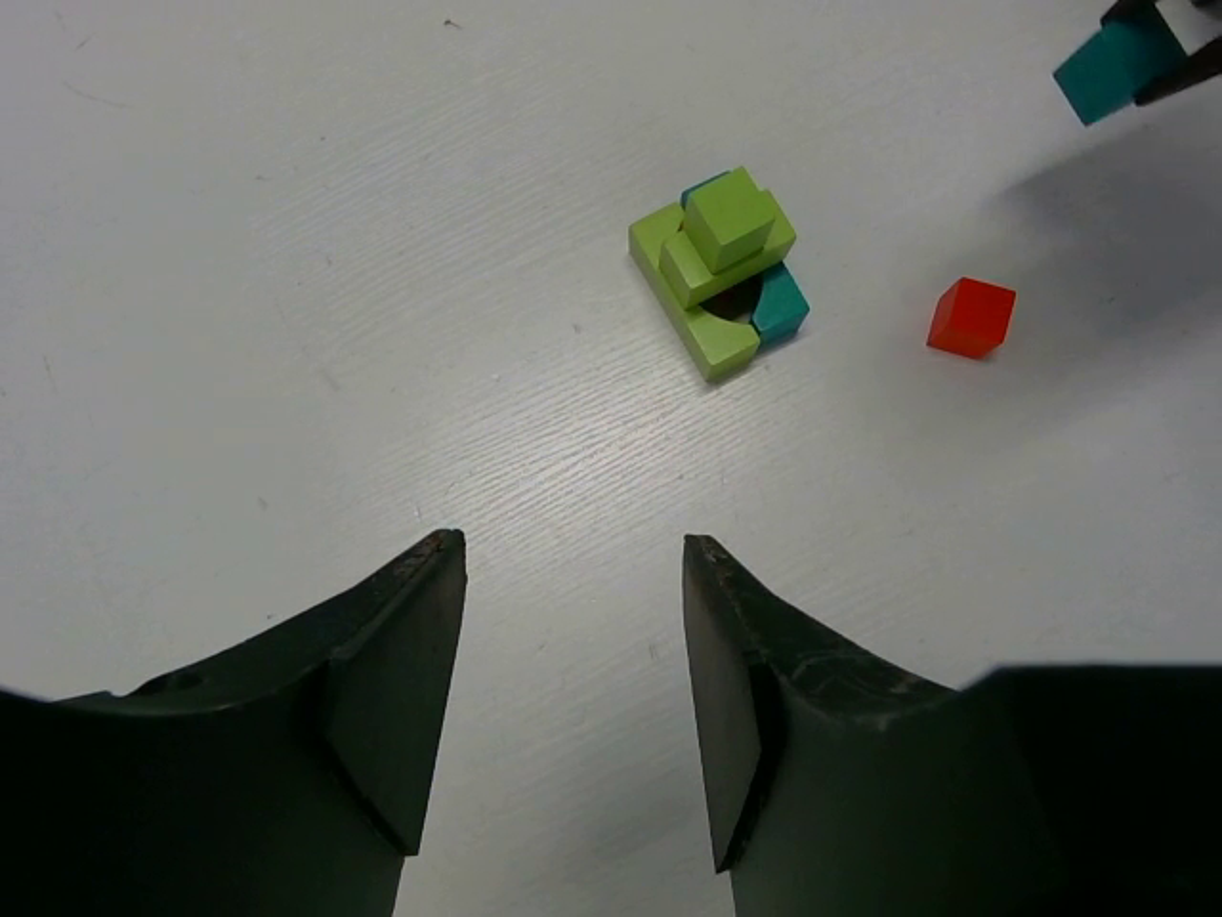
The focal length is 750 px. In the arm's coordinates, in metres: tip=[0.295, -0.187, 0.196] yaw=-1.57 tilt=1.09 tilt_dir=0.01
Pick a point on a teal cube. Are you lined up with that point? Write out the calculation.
Teal cube: at (1135, 48)
Spot straight below the gripper: (593, 590)
Error right in the picture ≈ 0.190 m
Error up in the picture ≈ 0.183 m
Picture right, in the arm's axes = (cos(yaw), sin(yaw)) = (cos(-1.57), sin(-1.57)) = (0.001, -1.000)
Picture up, in the arm's axes = (-sin(yaw), cos(yaw)) = (1.000, 0.001)
Move = error right × picture right + error up × picture up = 0.190 × (0.001, -1.000) + 0.183 × (1.000, 0.001) = (0.183, -0.190) m
New position = tip + move = (0.295, -0.187) + (0.183, -0.190) = (0.478, -0.377) m
Distance to move = √(0.183² + (-0.190)²) = 0.264 m
Lined up (within 0.02 m)? 0.264 ≥ 0.02, so no
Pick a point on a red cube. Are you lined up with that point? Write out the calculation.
Red cube: at (974, 314)
Spot straight below the gripper: (593, 590)
Error right in the picture ≈ 0.164 m
Error up in the picture ≈ 0.116 m
Picture right, in the arm's axes = (cos(yaw), sin(yaw)) = (cos(-1.57), sin(-1.57)) = (0.001, -1.000)
Picture up, in the arm's axes = (-sin(yaw), cos(yaw)) = (1.000, 0.001)
Move = error right × picture right + error up × picture up = 0.164 × (0.001, -1.000) + 0.116 × (1.000, 0.001) = (0.116, -0.164) m
New position = tip + move = (0.295, -0.187) + (0.116, -0.164) = (0.411, -0.351) m
Distance to move = √(0.116² + (-0.164)²) = 0.201 m
Lined up (within 0.02 m)? 0.201 ≥ 0.02, so no
